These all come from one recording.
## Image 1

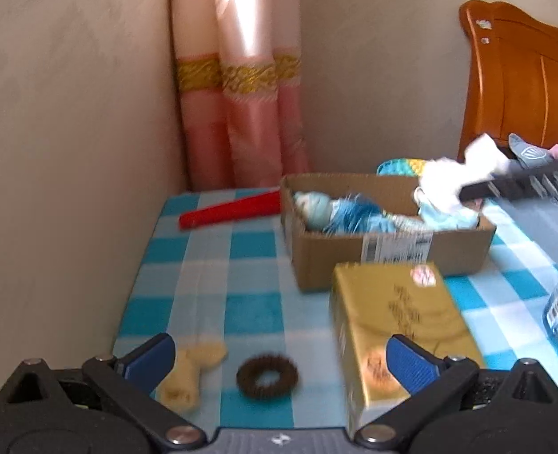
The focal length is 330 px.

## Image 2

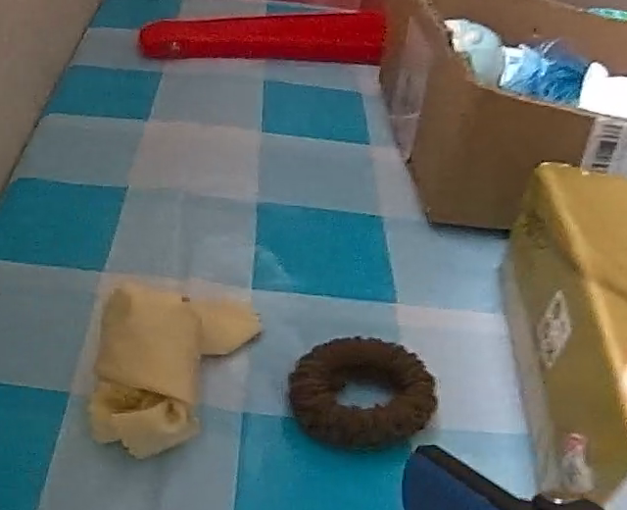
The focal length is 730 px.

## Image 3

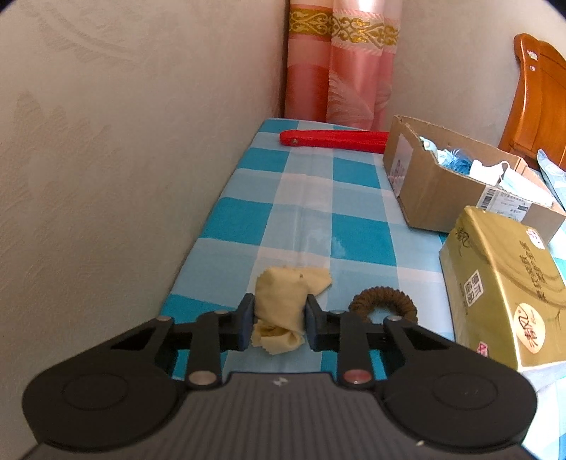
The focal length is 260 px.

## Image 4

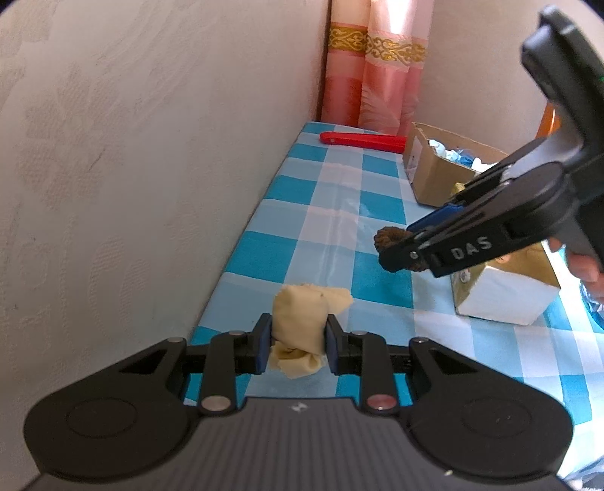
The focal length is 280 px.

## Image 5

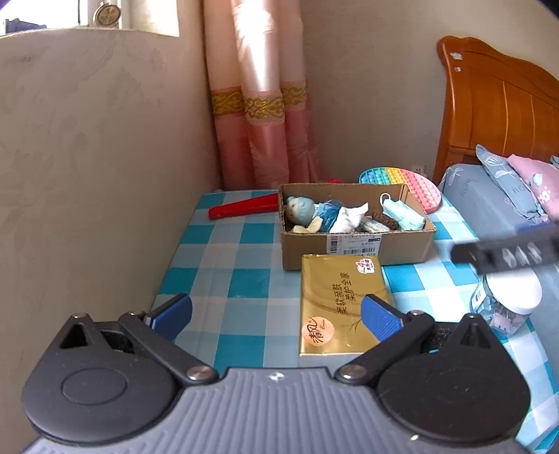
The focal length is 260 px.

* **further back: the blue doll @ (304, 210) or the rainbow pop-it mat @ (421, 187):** the rainbow pop-it mat
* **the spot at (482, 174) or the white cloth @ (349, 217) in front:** the white cloth @ (349, 217)
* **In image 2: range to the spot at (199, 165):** 32.6 centimetres
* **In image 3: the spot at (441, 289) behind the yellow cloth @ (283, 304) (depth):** 5.0 centimetres
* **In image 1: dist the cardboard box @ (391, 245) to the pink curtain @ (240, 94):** 35.6 centimetres
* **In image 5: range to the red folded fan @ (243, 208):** 49.0 centimetres
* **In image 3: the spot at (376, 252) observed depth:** 20.6 centimetres
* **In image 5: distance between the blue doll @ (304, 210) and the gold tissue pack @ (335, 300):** 19.0 centimetres
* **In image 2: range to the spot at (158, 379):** 20.1 centimetres
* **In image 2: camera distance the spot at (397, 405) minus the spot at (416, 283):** -6.3 centimetres
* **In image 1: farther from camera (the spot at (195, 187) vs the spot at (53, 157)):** the spot at (195, 187)
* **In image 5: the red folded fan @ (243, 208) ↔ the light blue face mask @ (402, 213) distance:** 28.5 centimetres
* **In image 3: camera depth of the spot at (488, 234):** 13.9 centimetres
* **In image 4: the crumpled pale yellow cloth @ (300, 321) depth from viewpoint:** 12.9 centimetres
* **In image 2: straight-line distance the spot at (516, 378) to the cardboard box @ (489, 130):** 9.5 centimetres
